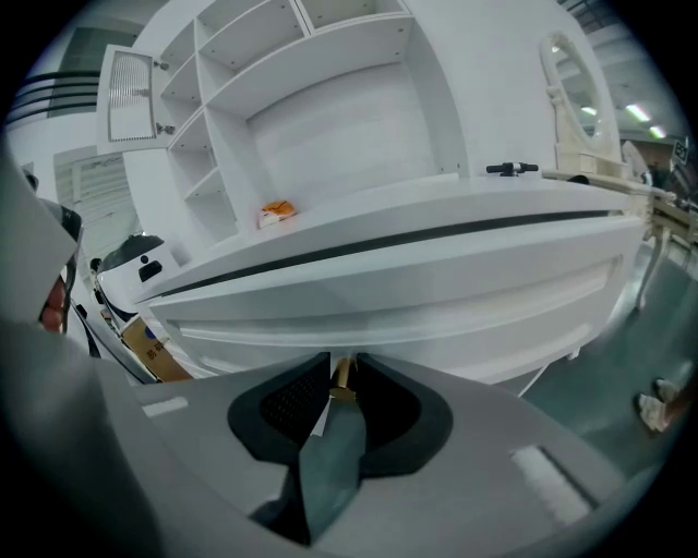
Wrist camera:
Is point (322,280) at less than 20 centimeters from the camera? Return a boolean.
true
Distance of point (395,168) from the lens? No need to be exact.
The camera is 52 centimeters from point (395,168).
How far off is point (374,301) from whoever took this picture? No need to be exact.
That's 10 centimeters.
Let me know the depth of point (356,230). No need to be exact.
I'd estimate 11 centimeters.
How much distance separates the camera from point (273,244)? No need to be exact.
Somewhere near 11 centimeters.
